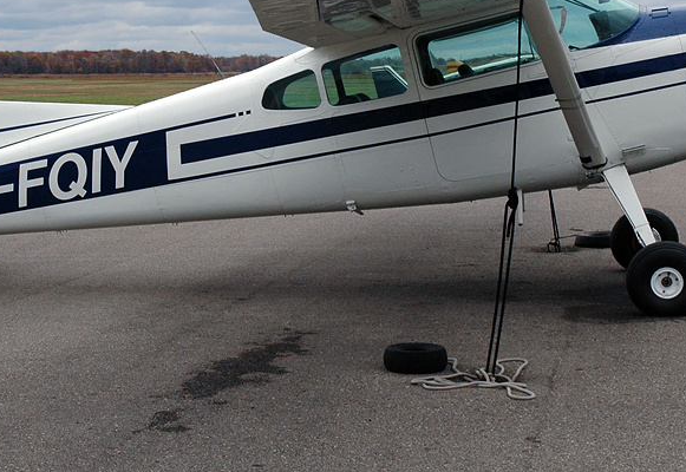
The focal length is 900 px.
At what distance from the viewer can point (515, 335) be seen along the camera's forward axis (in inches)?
240

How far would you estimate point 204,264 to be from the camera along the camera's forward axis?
9.04 meters

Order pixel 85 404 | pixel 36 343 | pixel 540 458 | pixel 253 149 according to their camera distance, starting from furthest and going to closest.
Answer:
pixel 253 149, pixel 36 343, pixel 85 404, pixel 540 458

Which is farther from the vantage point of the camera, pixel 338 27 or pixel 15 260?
pixel 15 260

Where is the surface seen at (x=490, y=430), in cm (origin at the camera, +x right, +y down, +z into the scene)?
(70, 92, 442)

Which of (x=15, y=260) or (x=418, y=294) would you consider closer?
(x=418, y=294)

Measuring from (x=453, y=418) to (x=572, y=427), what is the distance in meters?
0.56

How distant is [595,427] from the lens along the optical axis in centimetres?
439

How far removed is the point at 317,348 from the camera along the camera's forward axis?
5958 millimetres

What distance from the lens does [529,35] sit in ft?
22.6

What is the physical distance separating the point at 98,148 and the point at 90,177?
0.26m

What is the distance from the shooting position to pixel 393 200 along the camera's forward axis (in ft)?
23.9

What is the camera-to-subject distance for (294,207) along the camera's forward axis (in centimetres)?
741

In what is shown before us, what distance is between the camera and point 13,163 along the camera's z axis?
25.5ft

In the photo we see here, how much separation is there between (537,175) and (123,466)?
4.15 meters

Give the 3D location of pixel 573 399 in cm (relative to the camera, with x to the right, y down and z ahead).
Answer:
(118, 84, 480)

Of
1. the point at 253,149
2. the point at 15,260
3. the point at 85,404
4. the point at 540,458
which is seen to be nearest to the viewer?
the point at 540,458

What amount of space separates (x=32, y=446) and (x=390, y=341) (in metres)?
2.51

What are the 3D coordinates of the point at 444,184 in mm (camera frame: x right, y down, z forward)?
(795, -407, 7161)

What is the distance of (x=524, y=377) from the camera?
17.1ft

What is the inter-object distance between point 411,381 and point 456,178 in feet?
7.87

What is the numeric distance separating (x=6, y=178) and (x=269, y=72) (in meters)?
2.54

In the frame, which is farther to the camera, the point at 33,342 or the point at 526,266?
the point at 526,266
